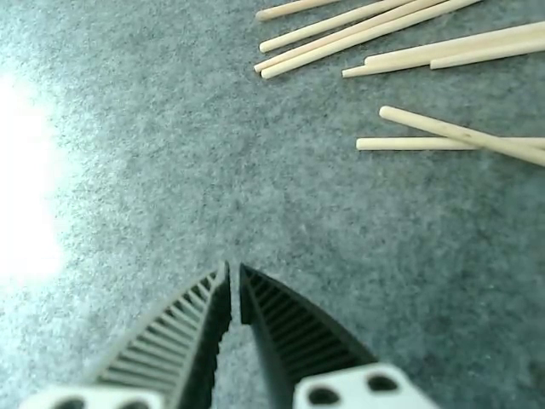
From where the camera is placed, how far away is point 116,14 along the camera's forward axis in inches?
10.96

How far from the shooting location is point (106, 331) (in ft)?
0.59

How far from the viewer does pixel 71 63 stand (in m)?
0.27

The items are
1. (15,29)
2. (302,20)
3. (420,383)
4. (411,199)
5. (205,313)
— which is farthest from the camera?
(15,29)

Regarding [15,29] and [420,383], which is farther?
[15,29]

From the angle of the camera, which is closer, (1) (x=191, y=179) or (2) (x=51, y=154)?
(1) (x=191, y=179)

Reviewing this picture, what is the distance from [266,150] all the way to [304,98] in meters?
0.03

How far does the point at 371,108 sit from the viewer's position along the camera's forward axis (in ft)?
0.61

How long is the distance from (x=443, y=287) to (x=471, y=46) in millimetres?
114

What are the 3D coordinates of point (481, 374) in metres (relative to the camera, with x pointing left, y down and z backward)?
(-0.072, 0.057, -0.131)

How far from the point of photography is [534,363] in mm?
128

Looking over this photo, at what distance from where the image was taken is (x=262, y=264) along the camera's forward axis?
0.557ft

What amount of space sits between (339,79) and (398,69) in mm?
29

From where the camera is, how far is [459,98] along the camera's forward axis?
0.573 ft

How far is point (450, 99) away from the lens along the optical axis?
176 millimetres

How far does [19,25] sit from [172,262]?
0.881 feet

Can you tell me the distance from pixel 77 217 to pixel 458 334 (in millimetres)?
192

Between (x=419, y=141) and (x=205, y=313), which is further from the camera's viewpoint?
(x=419, y=141)

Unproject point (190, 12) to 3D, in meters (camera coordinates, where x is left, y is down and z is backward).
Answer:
(0.053, -0.128, -0.255)

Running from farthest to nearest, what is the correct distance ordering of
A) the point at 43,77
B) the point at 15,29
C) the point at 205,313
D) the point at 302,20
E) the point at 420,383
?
the point at 15,29
the point at 43,77
the point at 302,20
the point at 420,383
the point at 205,313

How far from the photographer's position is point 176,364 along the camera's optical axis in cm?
8.2

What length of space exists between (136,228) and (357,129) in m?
0.12

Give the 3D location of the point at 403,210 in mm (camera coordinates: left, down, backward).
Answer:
(-56, 2, -161)
